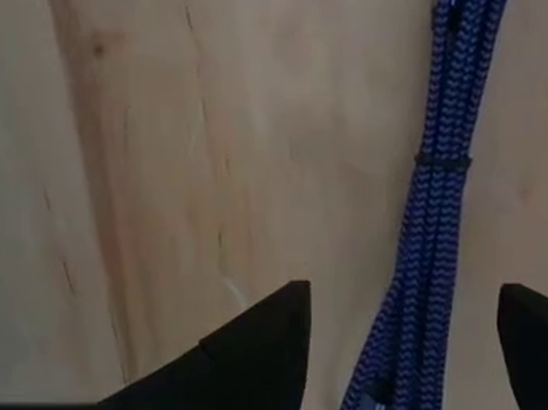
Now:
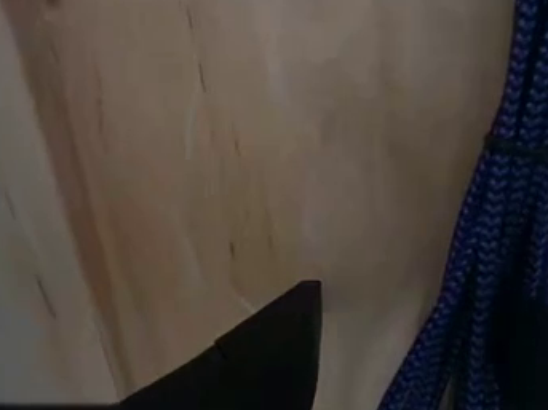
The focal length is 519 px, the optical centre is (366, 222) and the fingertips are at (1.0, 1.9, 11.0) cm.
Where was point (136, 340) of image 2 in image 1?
[140, 316]
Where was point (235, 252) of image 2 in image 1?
[222, 241]
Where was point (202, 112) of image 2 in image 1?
[202, 135]
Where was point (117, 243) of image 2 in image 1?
[131, 237]
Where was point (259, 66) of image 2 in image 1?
[247, 106]
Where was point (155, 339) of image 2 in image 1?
[156, 313]
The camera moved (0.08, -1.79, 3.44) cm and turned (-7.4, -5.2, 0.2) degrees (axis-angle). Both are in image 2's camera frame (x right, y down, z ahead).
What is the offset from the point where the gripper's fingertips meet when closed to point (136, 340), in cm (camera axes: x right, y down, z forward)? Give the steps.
Match in image 1: (140, 316)
Lens distortion: small
Without the rotation = (140, 316) rotated by (7.4, 5.2, -0.2) degrees = (197, 247)
Shift in y = 247 - 340 = -93 px
Pixels from centre = 247 - 222 = 25 px
Depth = (focal length * move down - pixels from centre * move ahead) / shift = (519 * (-1.79) - 25 * 3.44) / (-93) = (-929.01 - 86) / (-93) = -1015.01 / (-93) = 10.9 cm
Right of the camera = (x - centre x) * depth / focal length = (136 - 366) * 10.9 / 519 = -4.8 cm
Down from the camera = (y - centre y) * depth / focal length = (340 - 222) * 10.9 / 519 = 2.5 cm
From the fingertips = (right, down, depth) - fingertips = (-4.8, 2.5, 10.9) - (1.0, 1.9, 11.0) = (-5.8, 0.6, -0.1) cm
Between the fingers? no
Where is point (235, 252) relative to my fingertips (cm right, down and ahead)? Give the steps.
Match in image 1: (222, 241)
Lens distortion: small
Without the rotation = (222, 241) rotated by (7.4, 5.2, -0.2) degrees = (271, 174)
Shift in y = 174 - 252 = -78 px
Pixels from centre = 174 - 222 = -48 px
Depth = (focal length * move down - pixels from centre * move ahead) / shift = (519 * (-1.79) - (-48) * 3.44) / (-78) = (-929.01 - (-165.12)) / (-78) = -763.89 / (-78) = 9.8 cm
Right of the camera = (x - centre x) * depth / focal length = (235 - 366) * 9.8 / 519 = -2.5 cm
Down from the camera = (y - centre y) * depth / focal length = (252 - 222) * 9.8 / 519 = 0.6 cm
From the fingertips = (right, down, depth) - fingertips = (-2.5, 0.6, 9.8) - (1.0, 1.9, 11.0) = (-3.5, -1.3, -1.2) cm
Between the fingers? maybe
